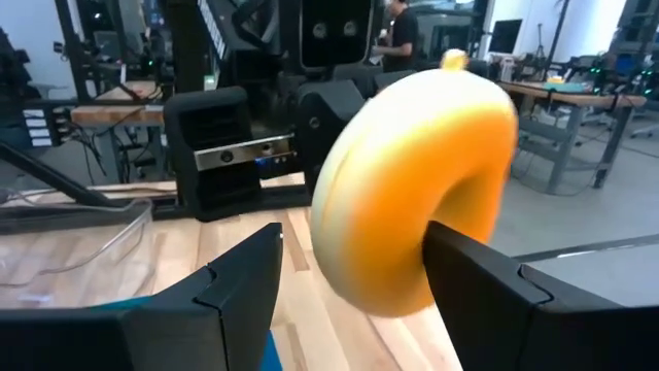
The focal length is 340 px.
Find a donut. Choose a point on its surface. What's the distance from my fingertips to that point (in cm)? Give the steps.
Where the fingertips would meet: pixel (360, 239), depth ≈ 10.9 cm
Donut: pixel (415, 169), depth ≈ 8.4 cm
Forward = object depth - fingertip depth = 8.4 - 10.9 = -2.5 cm
Right of the fingertips ≈ 1.2 cm
Down from the fingertips ≈ -2.2 cm
Distance = √(forward² + right² + down²) = √((-2.5)² + 1.2² + (-2.2)²) = 3.5 cm
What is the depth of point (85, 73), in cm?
152.3
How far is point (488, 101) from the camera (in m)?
0.090
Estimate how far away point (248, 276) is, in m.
0.071
